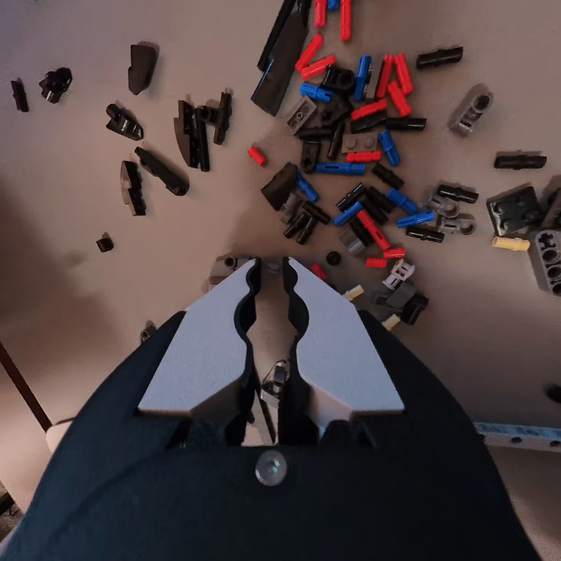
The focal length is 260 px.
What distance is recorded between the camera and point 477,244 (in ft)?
0.420

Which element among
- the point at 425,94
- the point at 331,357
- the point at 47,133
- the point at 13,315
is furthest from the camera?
the point at 13,315

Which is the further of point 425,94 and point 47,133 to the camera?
point 47,133

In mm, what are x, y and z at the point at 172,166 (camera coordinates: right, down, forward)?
(-66, -68, 157)

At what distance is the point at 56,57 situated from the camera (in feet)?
0.517

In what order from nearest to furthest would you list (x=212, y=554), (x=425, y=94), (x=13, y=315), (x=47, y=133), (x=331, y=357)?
(x=212, y=554), (x=331, y=357), (x=425, y=94), (x=47, y=133), (x=13, y=315)

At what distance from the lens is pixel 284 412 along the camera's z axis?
0.174 meters

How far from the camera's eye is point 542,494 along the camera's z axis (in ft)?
0.492

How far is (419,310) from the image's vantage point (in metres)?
0.136

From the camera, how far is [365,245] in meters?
0.137

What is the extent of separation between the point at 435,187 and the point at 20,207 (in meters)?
0.282

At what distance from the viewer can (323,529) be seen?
41mm

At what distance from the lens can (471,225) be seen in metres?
0.125

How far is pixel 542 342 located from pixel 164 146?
0.749ft

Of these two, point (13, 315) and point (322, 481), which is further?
point (13, 315)

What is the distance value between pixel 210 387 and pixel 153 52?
17.1 cm

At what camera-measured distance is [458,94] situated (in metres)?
0.116

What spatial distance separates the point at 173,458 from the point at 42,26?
24.5 cm

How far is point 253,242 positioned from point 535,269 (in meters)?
0.138

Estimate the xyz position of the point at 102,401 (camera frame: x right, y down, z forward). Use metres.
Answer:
(-0.045, 0.030, 0.062)

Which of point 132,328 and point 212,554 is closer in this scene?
point 212,554

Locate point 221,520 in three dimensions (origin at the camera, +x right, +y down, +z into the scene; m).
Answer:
(-0.010, 0.040, 0.041)
